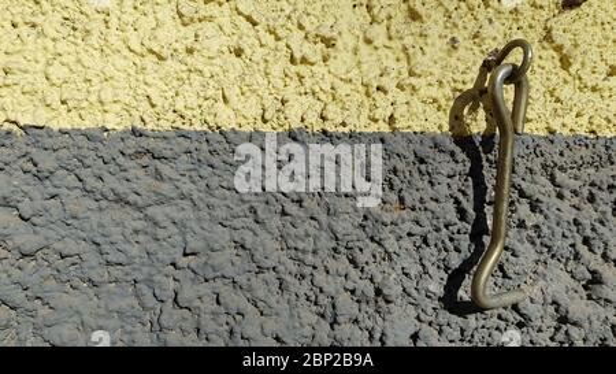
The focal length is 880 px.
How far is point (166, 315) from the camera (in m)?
0.406
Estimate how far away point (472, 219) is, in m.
0.427
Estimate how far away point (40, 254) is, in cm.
38.9
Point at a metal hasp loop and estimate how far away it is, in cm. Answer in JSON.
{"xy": [504, 171], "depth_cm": 40.8}
